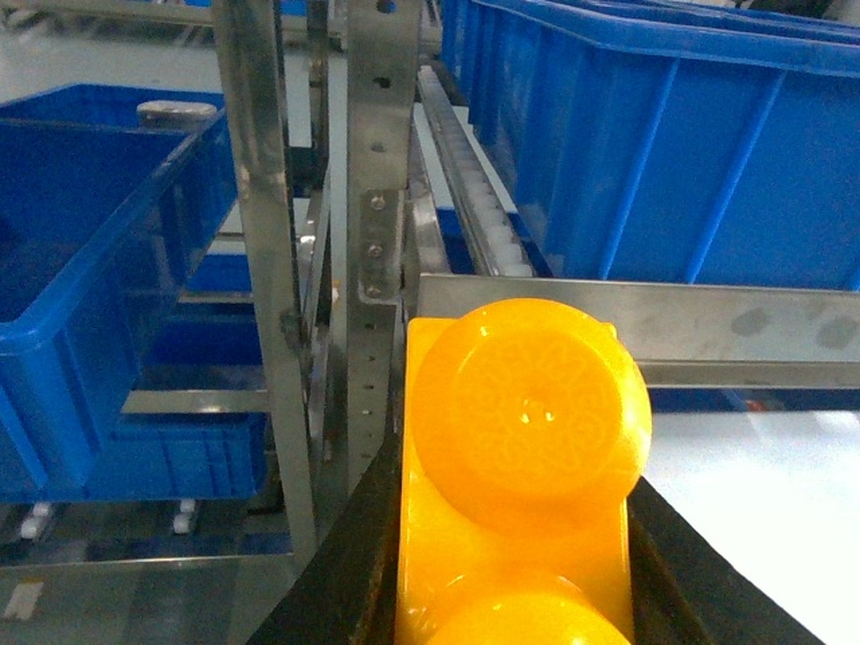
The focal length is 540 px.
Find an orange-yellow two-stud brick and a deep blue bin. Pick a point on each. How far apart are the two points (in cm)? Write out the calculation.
Orange-yellow two-stud brick: at (528, 418), depth: about 6.4 cm
Deep blue bin: at (79, 269), depth: about 40.9 cm
Offset in the image plane: about 29.1 cm
Depth offset = 40.9 - 6.4 = 34.5 cm
Total distance = sqrt(offset in the image plane^2 + depth offset^2) = sqrt(29.1^2 + 34.5^2) = 45.1 cm
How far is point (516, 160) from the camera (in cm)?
51.3
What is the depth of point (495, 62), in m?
0.622
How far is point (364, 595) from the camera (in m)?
0.060
